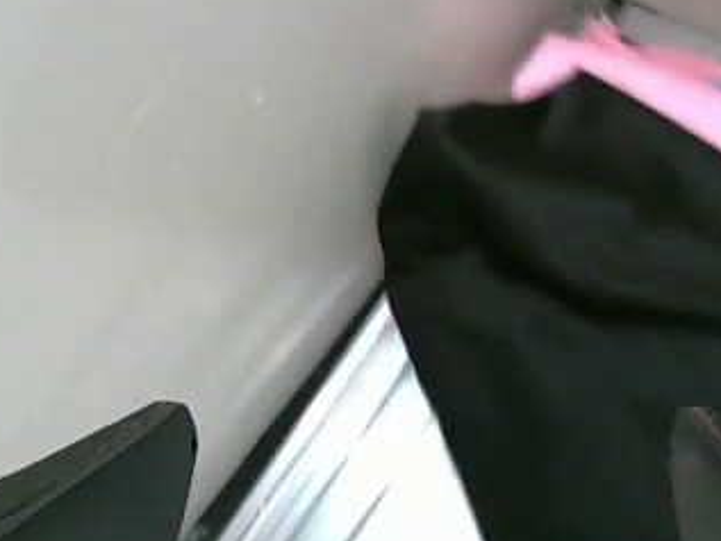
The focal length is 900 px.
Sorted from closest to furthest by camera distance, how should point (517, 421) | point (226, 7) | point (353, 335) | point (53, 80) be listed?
point (53, 80), point (226, 7), point (517, 421), point (353, 335)

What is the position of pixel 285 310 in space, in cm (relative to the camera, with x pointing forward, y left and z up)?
(49.8, 4.0, -2.2)

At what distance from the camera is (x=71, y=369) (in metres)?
0.395

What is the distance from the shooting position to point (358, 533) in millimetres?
469

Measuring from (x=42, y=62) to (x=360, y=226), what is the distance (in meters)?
0.233

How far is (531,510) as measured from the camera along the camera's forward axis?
1.352 ft

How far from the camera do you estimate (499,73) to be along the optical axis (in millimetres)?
536

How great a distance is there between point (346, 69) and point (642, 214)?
155 millimetres

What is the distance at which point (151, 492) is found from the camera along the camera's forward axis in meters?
0.135

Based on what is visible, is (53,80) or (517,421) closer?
(53,80)

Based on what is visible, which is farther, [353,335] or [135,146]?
[353,335]

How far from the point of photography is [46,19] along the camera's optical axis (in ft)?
0.982

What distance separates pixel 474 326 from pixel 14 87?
0.786 ft

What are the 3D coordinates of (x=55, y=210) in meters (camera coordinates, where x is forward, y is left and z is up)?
(0.343, 0.111, 0.022)

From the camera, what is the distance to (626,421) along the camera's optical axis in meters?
0.395

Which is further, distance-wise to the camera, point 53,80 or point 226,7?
point 226,7

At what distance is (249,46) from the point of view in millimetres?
373

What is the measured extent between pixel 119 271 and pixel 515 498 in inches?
8.16

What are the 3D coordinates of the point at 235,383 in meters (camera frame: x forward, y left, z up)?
(0.501, 0.068, -0.063)

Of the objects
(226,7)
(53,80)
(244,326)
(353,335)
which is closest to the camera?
(53,80)

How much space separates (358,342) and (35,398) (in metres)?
0.197

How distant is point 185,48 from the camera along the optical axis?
34.8cm

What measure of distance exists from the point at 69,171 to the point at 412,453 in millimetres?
231
